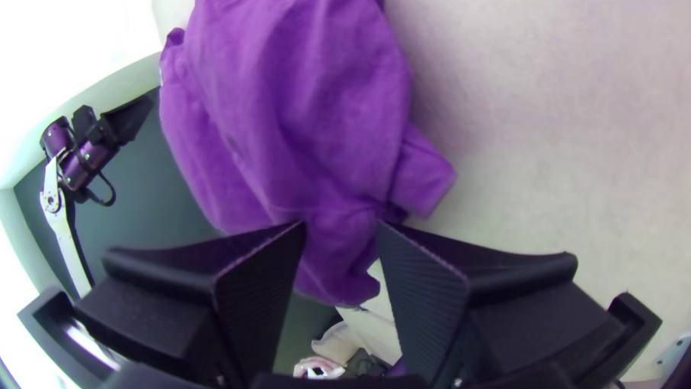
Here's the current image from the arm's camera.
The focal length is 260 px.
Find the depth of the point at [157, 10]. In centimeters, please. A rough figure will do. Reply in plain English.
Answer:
Approximately 39 cm.
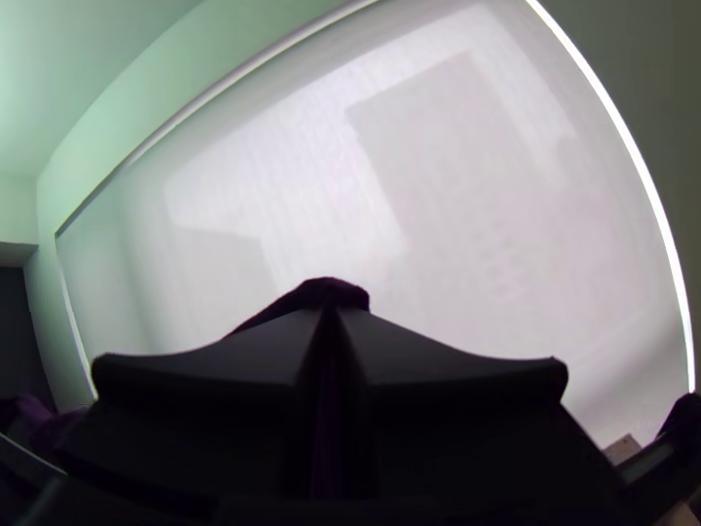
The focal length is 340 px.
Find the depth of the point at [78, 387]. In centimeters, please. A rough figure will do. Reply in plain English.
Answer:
Approximately 100 cm.
